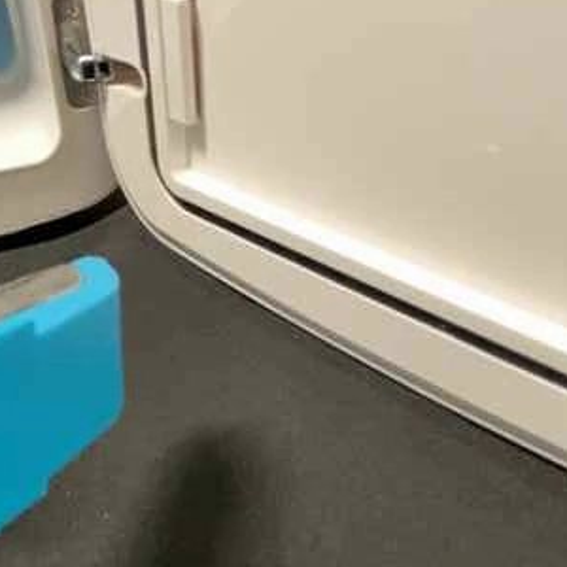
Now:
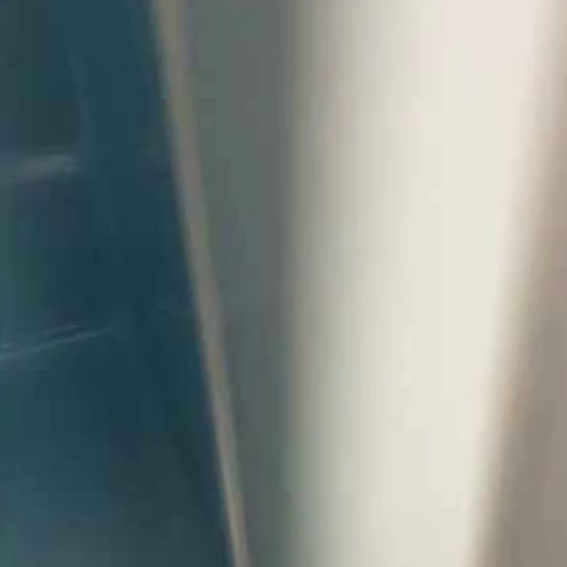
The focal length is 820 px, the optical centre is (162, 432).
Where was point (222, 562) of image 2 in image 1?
[10, 42]
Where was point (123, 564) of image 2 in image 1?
out of view
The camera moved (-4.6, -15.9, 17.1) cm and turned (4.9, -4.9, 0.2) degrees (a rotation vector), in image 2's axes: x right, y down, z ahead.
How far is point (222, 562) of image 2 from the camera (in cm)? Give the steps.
Match in image 1: (10, 42)
Lens distortion: small
Without the rotation = (10, 42) rotated by (-4.9, 4.9, -0.2) degrees = (85, 129)
Shift in y = 129 - 562 = -433 px
Pixels from centre = 129 - 432 = -303 px
Depth = (focal length * move down - pixels from centre * move ahead) / shift = (820 * (-15.9) - (-303) * 17.1) / (-433) = (-13038 - (-5181.3)) / (-433) = -7856.7 / (-433) = 18.1 cm
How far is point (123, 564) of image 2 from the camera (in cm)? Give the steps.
Match in image 1: out of view, so can't triangulate
Depth by eye: about 19.7 cm
